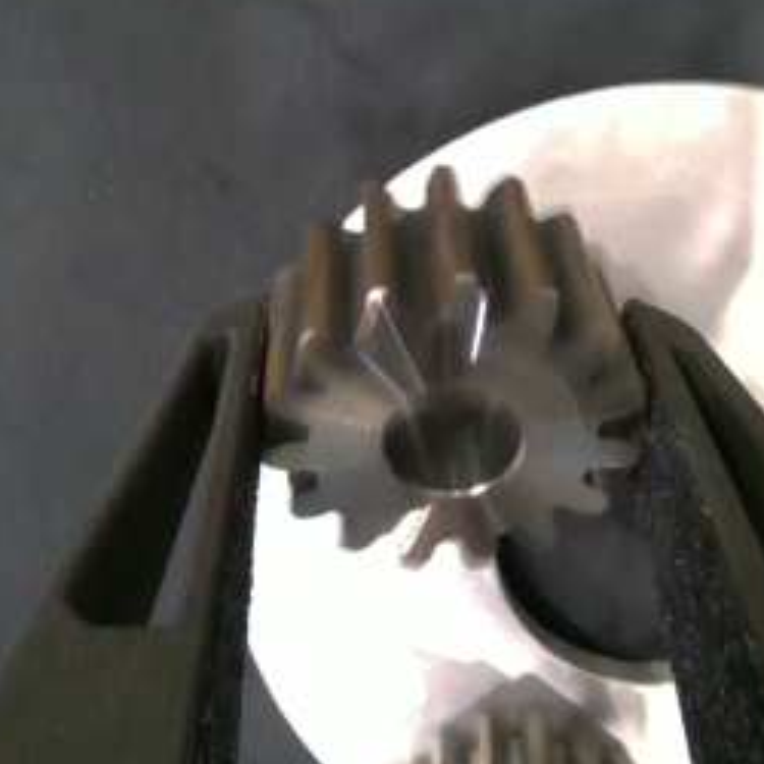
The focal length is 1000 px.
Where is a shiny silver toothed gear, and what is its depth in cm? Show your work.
Location: (450, 374)
Endpoints: (267, 366), (634, 366)
Size in the image = 634 - 267 = 367 px
Actual size ≈ 4.0 cm
Depth = focal length · actual size / size in the image = 1000 · 4.0 / 367 = 10.9 cm
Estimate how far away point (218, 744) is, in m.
0.08
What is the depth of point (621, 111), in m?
0.14
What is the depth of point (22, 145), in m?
0.16
